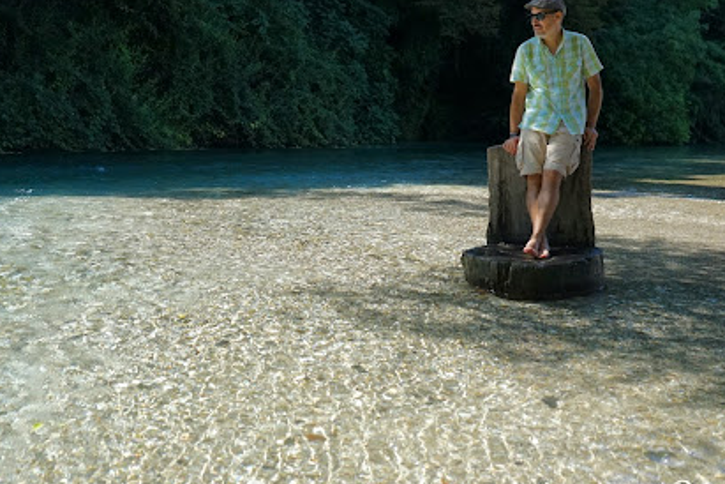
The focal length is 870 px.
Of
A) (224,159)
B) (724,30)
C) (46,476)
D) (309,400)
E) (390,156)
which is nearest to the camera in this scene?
(46,476)

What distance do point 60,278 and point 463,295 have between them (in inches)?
96.3

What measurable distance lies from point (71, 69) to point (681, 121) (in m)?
24.5

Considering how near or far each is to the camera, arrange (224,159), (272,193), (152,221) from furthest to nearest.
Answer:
(224,159), (272,193), (152,221)

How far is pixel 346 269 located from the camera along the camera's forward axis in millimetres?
5986

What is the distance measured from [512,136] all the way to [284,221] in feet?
9.89

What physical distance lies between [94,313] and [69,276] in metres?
0.94

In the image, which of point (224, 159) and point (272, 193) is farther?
point (224, 159)

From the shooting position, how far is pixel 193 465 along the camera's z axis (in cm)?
283

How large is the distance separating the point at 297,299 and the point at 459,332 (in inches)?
42.1

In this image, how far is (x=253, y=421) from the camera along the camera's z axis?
10.5 feet

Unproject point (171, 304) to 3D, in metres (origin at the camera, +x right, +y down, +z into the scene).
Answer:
(-1.05, 0.35, 4.81)

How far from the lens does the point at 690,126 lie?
3743 cm

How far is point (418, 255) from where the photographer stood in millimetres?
6627

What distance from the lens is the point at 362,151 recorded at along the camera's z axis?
72.8ft

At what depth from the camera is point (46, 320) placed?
4.34m

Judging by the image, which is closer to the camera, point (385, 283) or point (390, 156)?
point (385, 283)

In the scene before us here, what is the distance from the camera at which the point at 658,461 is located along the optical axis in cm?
296

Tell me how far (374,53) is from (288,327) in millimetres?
23861

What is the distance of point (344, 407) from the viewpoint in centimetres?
338

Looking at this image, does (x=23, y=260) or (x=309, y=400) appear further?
(x=23, y=260)

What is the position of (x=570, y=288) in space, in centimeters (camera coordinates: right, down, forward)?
(124, 28, 530)

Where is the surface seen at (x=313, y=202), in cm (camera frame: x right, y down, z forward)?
(-57, -46, 996)
